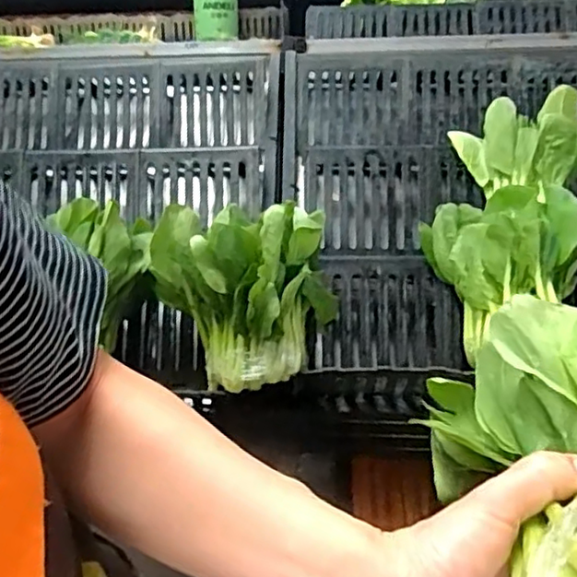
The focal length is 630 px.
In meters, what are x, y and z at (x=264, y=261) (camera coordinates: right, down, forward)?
(-0.025, -0.029, 0.669)

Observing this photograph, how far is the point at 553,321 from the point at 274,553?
197 millimetres

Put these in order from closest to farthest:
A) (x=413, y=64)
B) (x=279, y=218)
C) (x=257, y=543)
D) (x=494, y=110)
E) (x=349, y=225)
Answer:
(x=257, y=543)
(x=279, y=218)
(x=494, y=110)
(x=349, y=225)
(x=413, y=64)

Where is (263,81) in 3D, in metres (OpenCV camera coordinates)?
(-0.046, -0.378, 1.132)

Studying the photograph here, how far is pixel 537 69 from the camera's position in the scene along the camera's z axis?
1066mm

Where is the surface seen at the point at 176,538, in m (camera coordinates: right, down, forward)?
(-0.058, 0.129, 0.332)

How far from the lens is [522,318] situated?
36.1cm

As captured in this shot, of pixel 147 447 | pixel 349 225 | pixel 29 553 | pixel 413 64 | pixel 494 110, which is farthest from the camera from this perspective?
pixel 413 64

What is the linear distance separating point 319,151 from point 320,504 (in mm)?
708

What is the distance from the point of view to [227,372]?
0.695m

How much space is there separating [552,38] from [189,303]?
3.239ft

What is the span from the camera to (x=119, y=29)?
1923mm

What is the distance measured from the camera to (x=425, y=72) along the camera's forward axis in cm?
109.6

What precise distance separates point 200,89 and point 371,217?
430mm

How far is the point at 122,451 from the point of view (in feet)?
1.156

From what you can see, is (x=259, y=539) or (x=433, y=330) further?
(x=433, y=330)

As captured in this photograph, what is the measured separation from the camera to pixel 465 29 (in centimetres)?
136.2

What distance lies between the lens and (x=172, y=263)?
2.300 ft

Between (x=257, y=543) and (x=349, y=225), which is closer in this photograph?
(x=257, y=543)

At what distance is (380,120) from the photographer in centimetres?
112.6

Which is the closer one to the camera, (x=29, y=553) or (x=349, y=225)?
(x=29, y=553)

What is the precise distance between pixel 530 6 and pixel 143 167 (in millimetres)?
950

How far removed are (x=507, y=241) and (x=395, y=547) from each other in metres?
0.469
